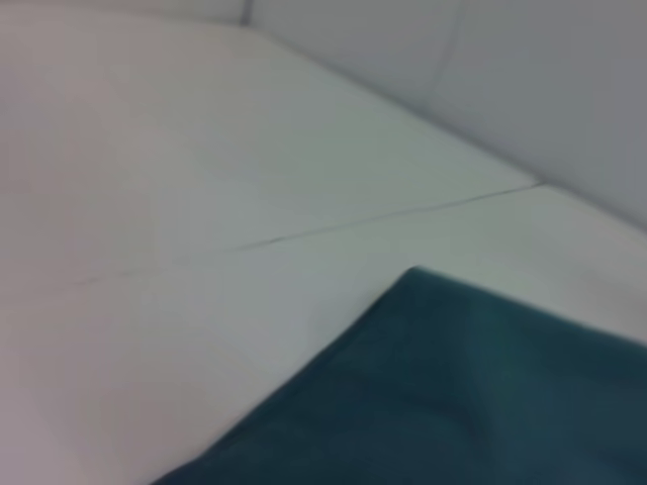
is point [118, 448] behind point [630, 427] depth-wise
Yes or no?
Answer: No
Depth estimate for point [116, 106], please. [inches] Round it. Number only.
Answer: 23
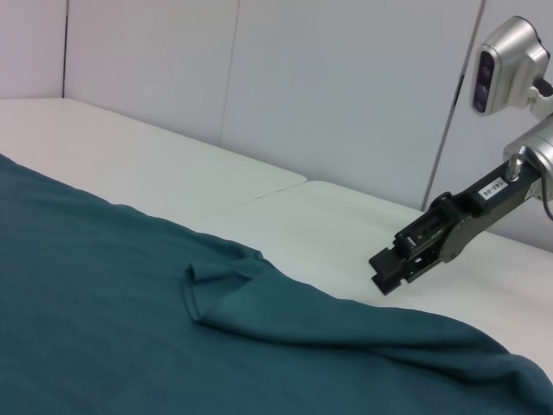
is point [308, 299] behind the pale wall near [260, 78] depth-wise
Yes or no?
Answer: No
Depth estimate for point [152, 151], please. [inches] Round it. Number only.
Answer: 33
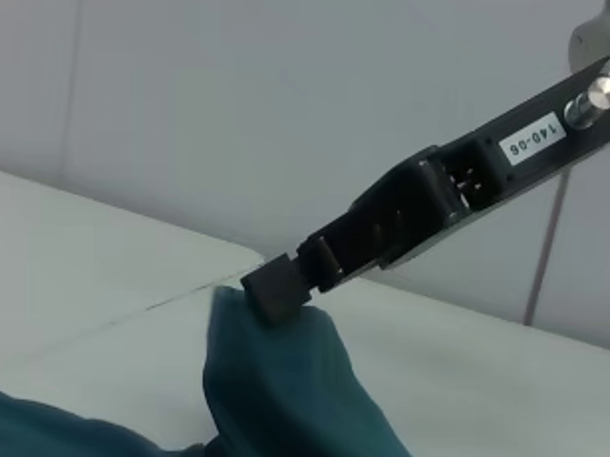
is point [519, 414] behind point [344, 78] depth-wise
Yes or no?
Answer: No
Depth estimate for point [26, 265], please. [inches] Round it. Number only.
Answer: 30
